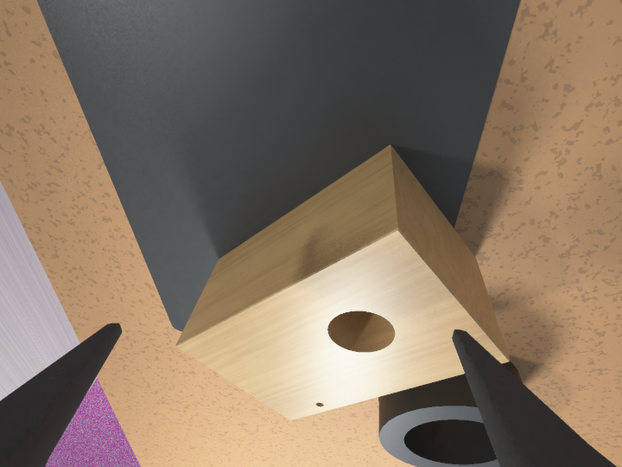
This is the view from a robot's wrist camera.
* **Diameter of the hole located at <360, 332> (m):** 0.03
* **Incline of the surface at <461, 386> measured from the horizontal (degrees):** 90
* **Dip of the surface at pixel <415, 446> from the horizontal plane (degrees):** 89
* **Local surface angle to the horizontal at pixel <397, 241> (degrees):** 0
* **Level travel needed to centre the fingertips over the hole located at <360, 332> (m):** 0.05
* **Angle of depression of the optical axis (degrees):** 51
